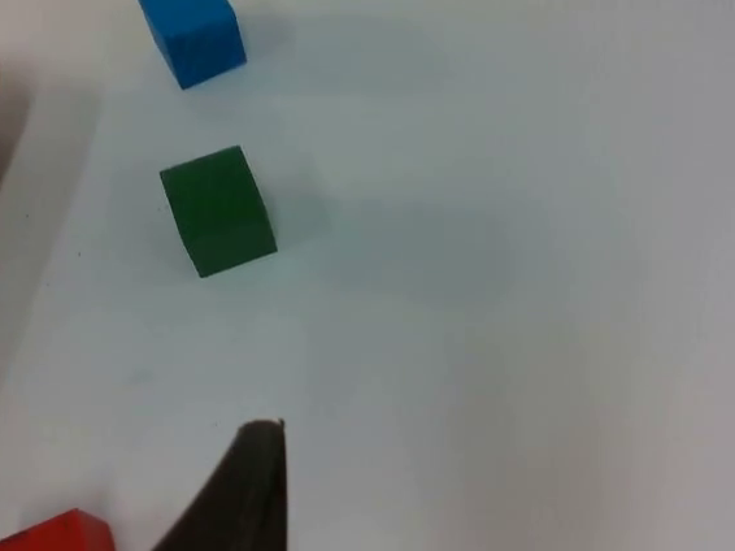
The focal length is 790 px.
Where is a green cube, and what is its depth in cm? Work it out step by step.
Position in the image: (217, 208)
Opposite edges: (201, 158), (237, 265)
Apparent span = sqrt((237 - 201)^2 + (265 - 158)^2) = 113 px
Real span ≈ 6.6 cm
Distance = focal length * real span / apparent span = 790 * 6.6 / 113 = 46.1 cm
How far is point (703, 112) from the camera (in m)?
0.493
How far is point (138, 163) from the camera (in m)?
0.508
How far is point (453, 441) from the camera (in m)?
0.414
